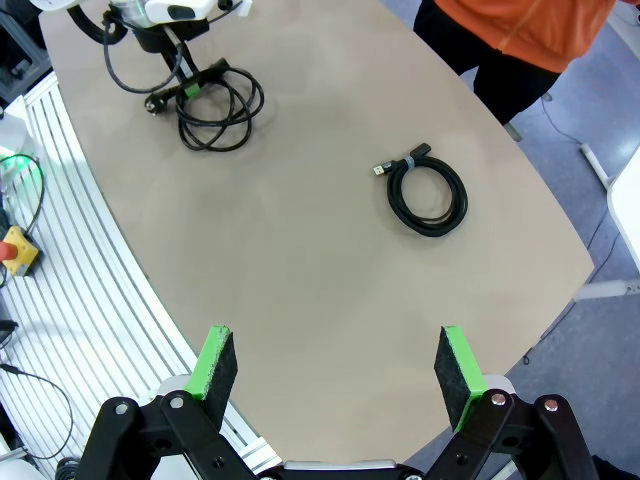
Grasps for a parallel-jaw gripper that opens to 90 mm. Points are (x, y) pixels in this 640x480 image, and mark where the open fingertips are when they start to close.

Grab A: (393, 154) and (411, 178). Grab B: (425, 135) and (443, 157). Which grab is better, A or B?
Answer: A

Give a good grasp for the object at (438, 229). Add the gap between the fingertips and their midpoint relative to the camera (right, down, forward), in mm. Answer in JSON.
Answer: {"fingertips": [[385, 216], [409, 202]], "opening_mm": 43, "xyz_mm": [108, -56, 507]}

